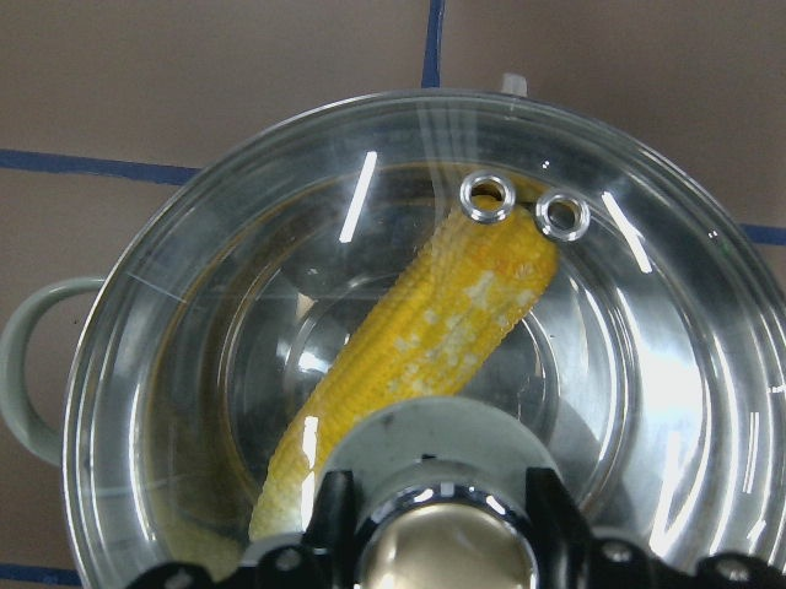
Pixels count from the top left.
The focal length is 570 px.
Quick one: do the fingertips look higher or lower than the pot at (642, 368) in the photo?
lower

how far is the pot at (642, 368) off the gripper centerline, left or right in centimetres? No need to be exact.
right by 10 cm

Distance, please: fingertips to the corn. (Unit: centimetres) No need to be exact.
9 cm

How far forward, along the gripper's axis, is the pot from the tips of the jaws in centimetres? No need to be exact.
9 cm

